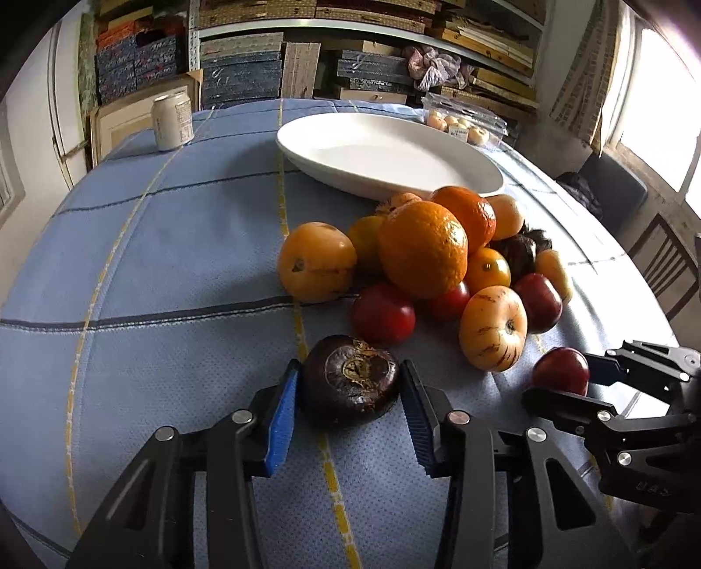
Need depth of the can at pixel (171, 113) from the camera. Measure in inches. 9.8 in
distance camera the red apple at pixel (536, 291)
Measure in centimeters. 14.2 cm
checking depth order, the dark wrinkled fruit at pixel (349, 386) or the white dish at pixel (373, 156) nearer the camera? the dark wrinkled fruit
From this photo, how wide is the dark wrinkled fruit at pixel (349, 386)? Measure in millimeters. 41 mm
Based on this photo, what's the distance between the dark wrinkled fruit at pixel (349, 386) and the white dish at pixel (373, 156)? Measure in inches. 10.8 in
